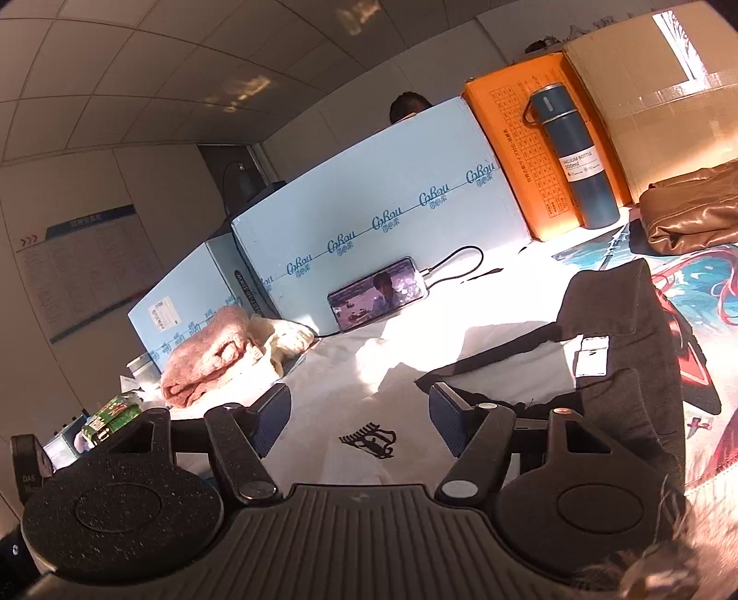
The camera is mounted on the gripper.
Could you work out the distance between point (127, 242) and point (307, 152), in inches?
~109.7 inches.
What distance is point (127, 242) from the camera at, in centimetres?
~234.0 centimetres.
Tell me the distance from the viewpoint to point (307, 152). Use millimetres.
~4303 millimetres.
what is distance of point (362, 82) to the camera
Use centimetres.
~374.2 centimetres.
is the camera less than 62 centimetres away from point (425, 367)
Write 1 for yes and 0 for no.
1
